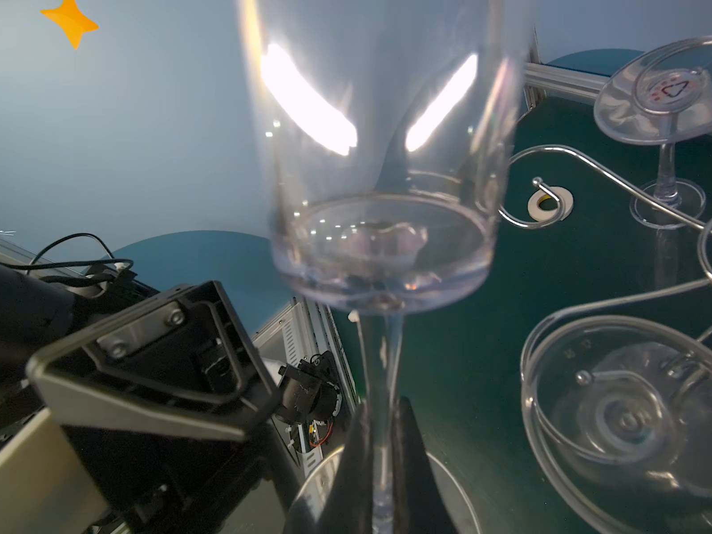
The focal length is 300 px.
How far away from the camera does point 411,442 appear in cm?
7.6

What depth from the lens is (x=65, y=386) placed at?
11.0cm

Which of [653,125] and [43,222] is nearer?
[653,125]

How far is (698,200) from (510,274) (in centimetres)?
27.5

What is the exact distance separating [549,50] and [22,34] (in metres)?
0.91

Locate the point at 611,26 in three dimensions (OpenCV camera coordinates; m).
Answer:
(0.440, -0.386, 0.455)

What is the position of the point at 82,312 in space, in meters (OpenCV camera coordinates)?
(-0.150, 0.022, 0.178)

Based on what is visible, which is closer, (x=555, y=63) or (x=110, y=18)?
(x=110, y=18)

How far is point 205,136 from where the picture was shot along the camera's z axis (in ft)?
1.84

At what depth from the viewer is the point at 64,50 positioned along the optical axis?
444 millimetres

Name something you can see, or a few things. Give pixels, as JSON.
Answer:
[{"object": "wine glass rack", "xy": [593, 165]}]

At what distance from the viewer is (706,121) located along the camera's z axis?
143mm

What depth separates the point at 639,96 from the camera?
164 mm

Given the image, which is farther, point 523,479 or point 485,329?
point 485,329

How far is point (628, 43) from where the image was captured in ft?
1.48

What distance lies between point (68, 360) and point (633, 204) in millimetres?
657

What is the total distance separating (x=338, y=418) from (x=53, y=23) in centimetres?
72.5

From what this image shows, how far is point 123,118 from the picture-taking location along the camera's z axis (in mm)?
511
